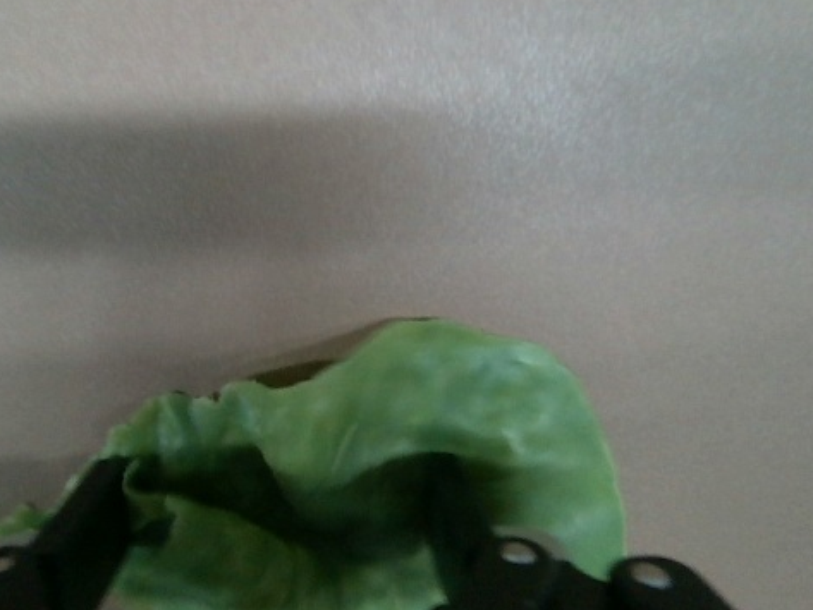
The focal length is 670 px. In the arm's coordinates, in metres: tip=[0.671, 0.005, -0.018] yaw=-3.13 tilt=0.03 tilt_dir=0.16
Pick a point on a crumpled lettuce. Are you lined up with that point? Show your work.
Crumpled lettuce: at (370, 473)
Where the gripper would land: (278, 476)
Offset right in the picture ~ 0.021 m
Offset up in the picture ~ 0.019 m
Picture right, in the arm's axes = (cos(yaw), sin(yaw)) = (cos(-3.13), sin(-3.13)) = (-1.000, -0.012)
Picture up, in the arm's axes = (-sin(yaw), cos(yaw)) = (0.012, -1.000)
Move = offset right * picture right + offset up * picture up = 0.021 * (-1.000, -0.012) + 0.019 * (0.012, -1.000) = (-0.021, -0.019) m
Target = tip + move = (0.671, 0.005) + (-0.021, -0.019) = (0.650, -0.014) m
Length of the move = sqrt((-0.021)**2 + (-0.019)**2) = 0.028 m
Lined up (within 0.02 m)? 0.028 >= 0.02, so no
